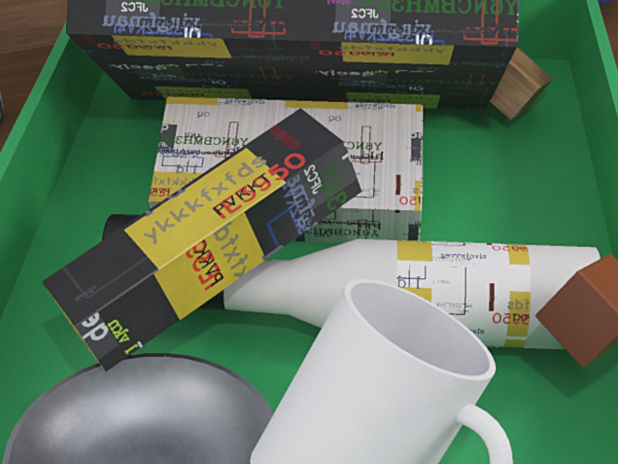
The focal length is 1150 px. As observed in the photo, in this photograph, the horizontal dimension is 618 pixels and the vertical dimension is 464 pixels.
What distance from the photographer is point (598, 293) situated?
58.2 cm

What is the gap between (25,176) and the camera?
0.748m

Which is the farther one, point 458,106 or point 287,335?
point 458,106

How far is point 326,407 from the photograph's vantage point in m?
0.512

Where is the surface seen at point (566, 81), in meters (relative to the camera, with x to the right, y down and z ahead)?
(0.209, -0.122, 0.928)

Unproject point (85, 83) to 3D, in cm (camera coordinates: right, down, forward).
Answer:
(-17.2, -11.4, 88.8)

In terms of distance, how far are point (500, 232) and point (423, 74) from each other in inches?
4.70

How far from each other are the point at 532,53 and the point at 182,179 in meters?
0.357

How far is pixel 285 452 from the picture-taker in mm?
526

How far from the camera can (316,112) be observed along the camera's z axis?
0.779 meters

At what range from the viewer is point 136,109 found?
0.898 meters

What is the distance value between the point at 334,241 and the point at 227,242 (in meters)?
0.151

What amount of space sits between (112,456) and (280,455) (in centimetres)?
12.7

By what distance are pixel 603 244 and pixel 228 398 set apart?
288 millimetres

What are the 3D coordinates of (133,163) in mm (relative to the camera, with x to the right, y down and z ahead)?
(-127, -49, 839)

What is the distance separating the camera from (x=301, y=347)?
0.685 meters

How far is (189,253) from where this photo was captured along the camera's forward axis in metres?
0.613

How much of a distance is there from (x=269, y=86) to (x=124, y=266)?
26.6cm

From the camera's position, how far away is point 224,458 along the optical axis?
0.609 meters
